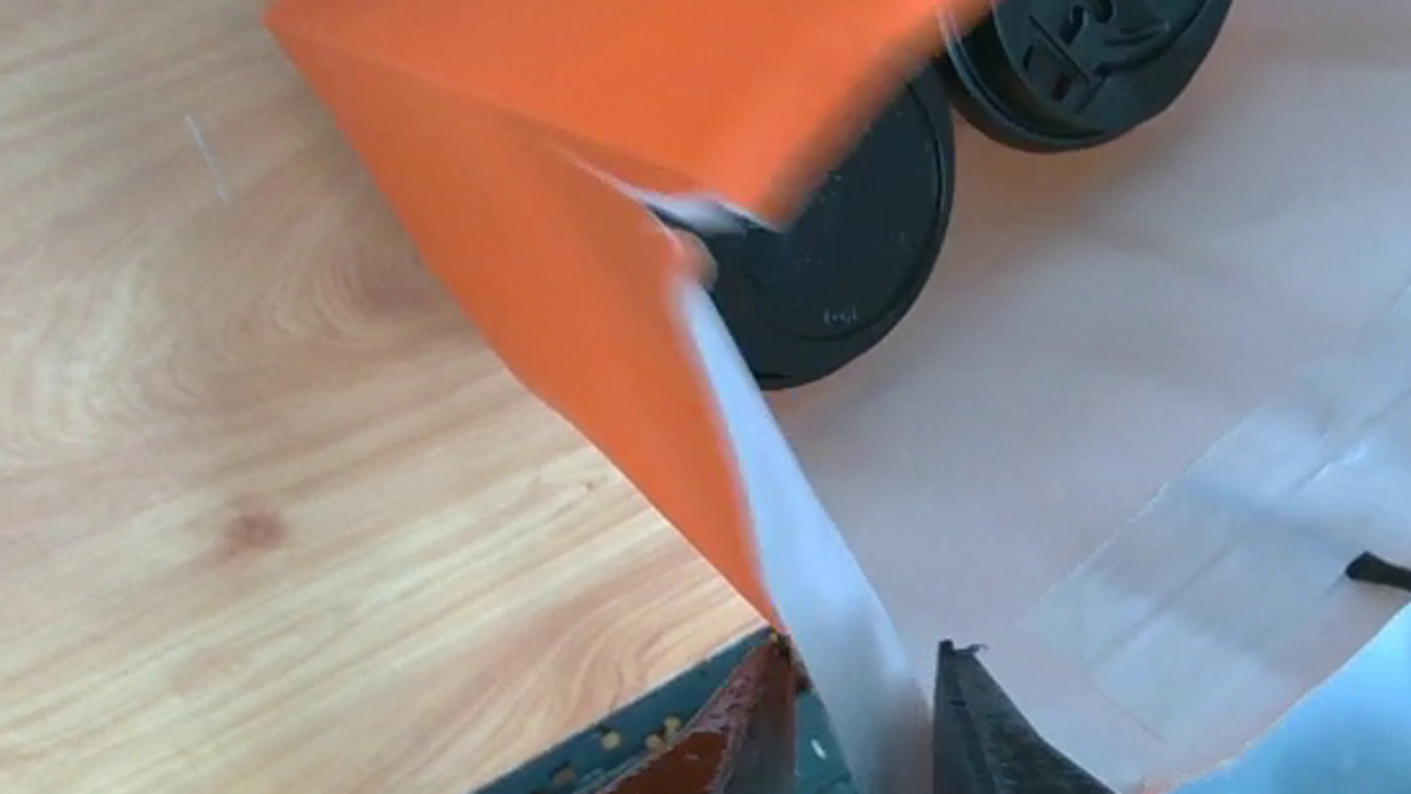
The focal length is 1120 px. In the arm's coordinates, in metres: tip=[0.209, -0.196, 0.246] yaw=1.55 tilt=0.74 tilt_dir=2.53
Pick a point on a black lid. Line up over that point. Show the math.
Black lid: pixel (1084, 50)
Where the gripper would land: (520, 386)
Gap right in the picture: about 0.106 m
Gap up in the picture: about 0.092 m
Picture right, in the arm's axes = (cos(yaw), sin(yaw)) = (cos(1.55), sin(1.55)) = (0.021, 1.000)
Picture up, in the arm's axes = (-sin(yaw), cos(yaw)) = (-1.000, 0.021)
Move = gap right * picture right + gap up * picture up = 0.106 * (0.021, 1.000) + 0.092 * (-1.000, 0.021) = (-0.090, 0.108) m
Goal = tip + move = (0.209, -0.196) + (-0.090, 0.108) = (0.119, -0.088) m
Distance to move = sqrt((-0.090)^2 + 0.108^2) = 0.141 m
Lined up before the move (within 0.02 m)? 0.141 >= 0.02, so no
